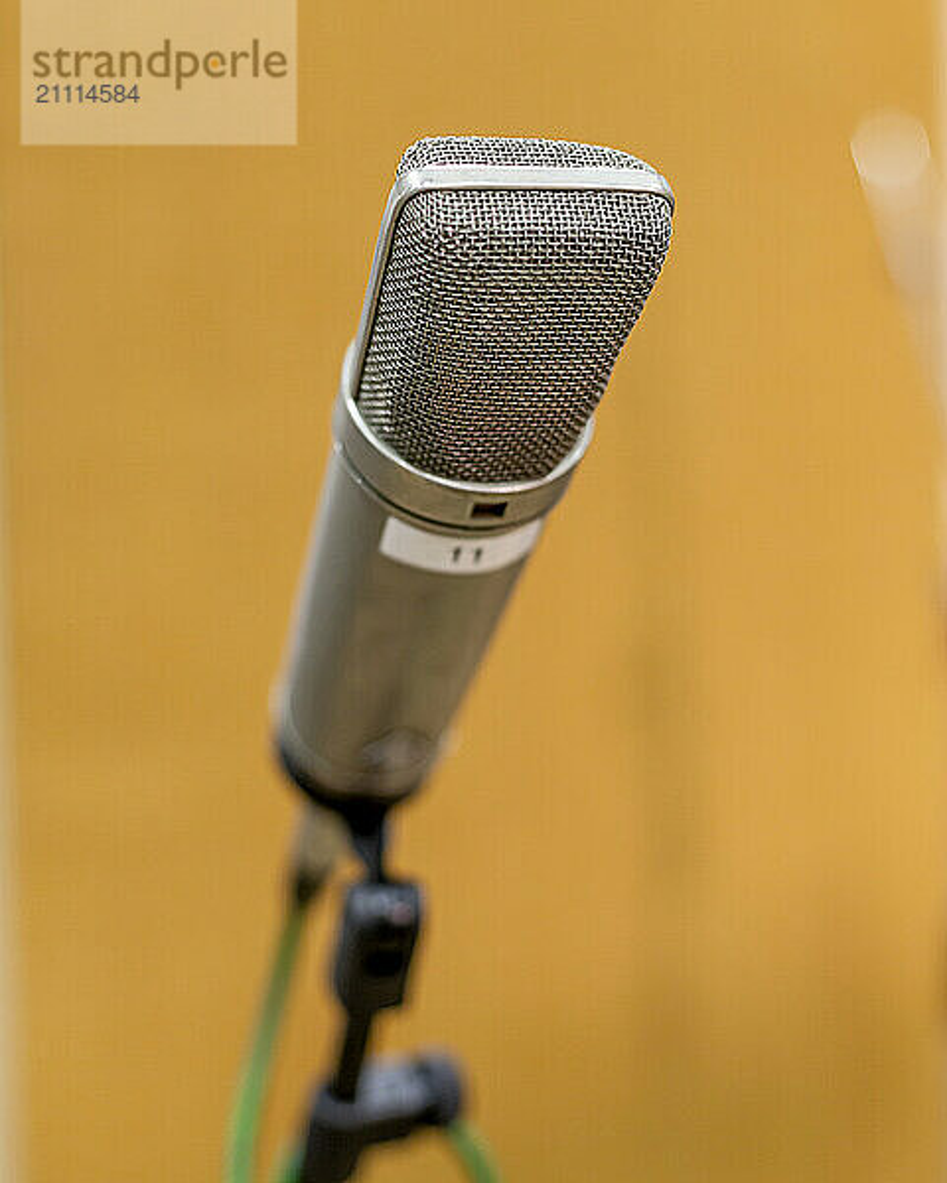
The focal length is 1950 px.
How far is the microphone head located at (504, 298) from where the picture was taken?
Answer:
Approximately 39.8cm.
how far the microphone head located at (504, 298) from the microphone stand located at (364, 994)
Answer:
The distance is about 22.1cm.
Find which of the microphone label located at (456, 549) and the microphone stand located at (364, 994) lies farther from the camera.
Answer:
The microphone stand, I'd say.
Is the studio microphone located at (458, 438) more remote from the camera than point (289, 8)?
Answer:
No.
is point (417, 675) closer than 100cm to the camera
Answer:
Yes.
